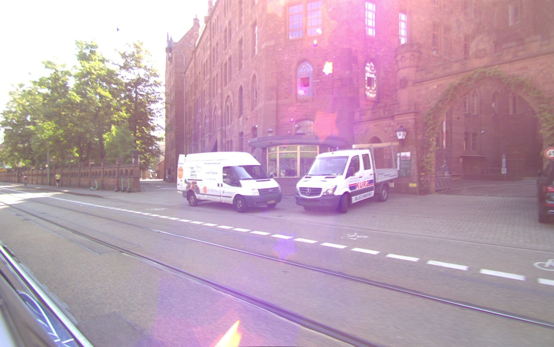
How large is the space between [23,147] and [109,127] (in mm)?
37995

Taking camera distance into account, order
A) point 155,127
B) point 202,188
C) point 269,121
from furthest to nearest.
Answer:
1. point 155,127
2. point 269,121
3. point 202,188

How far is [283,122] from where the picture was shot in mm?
18916

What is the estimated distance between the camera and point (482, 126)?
23854 millimetres

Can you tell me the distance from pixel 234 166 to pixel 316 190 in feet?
12.1

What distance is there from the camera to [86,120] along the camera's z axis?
37.8m

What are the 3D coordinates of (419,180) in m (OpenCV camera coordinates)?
(7.31, 0.41, 14.32)

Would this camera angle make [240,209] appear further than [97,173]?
No

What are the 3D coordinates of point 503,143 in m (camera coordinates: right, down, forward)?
(19.94, -2.45, 24.85)

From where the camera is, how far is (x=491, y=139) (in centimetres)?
2442

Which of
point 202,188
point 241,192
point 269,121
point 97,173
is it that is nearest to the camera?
point 241,192

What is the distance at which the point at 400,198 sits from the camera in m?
13.9

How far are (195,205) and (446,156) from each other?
13263 millimetres

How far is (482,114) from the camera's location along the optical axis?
23.9 meters

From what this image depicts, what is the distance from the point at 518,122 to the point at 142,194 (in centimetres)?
3106

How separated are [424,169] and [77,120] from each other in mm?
33833

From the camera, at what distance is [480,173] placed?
24.2 m

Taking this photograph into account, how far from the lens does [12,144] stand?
58225 millimetres

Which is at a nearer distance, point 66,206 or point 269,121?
point 66,206

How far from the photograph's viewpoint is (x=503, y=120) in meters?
24.8

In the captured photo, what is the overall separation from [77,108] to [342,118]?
35414 mm

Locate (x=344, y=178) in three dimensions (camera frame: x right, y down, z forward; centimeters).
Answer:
(265, 22, 1053)

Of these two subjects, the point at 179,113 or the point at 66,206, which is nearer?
the point at 66,206
